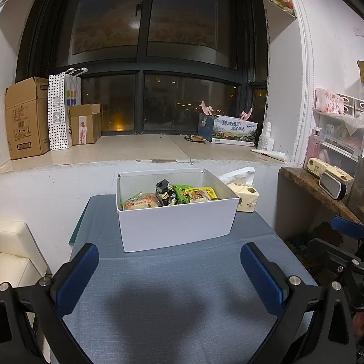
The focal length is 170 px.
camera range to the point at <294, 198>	88 cm
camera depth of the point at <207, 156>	69 cm
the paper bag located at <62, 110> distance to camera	63 cm
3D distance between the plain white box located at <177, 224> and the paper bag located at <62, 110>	76 cm
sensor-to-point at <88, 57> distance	77 cm
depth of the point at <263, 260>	8 cm
